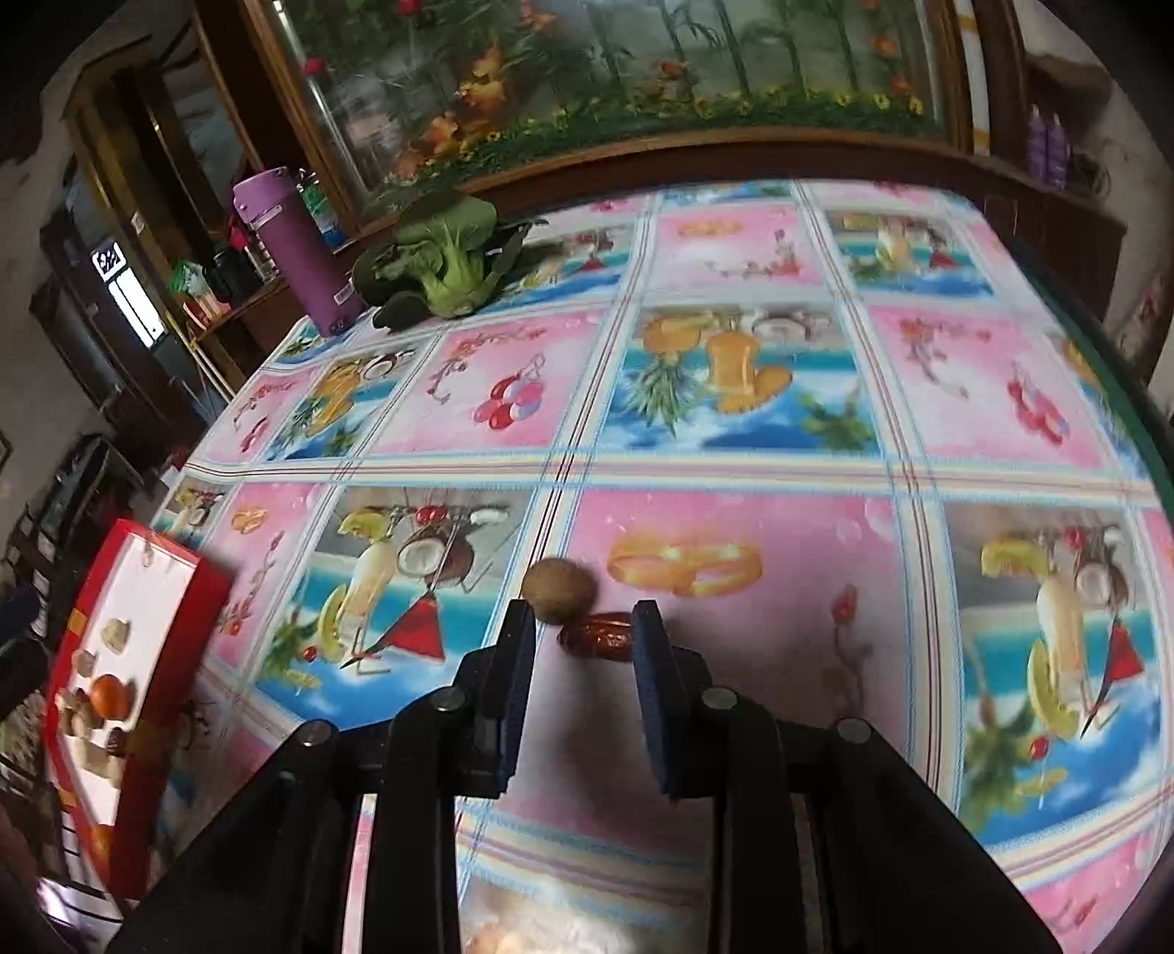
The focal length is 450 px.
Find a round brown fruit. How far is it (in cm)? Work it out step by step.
Location: (560, 591)
Edges: (524, 575), (590, 608)
Size in pixels = sqrt((590 - 524)^2 + (608 - 575)^2) = 74 px
Actual size: about 2.4 cm
Depth = focal length * actual size / size in pixels = 450 * 2.4 / 74 = 14.6 cm
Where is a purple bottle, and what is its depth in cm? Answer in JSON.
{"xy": [266, 200], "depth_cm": 28.9}
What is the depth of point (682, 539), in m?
0.152
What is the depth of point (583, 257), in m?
0.331
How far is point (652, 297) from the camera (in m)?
0.262
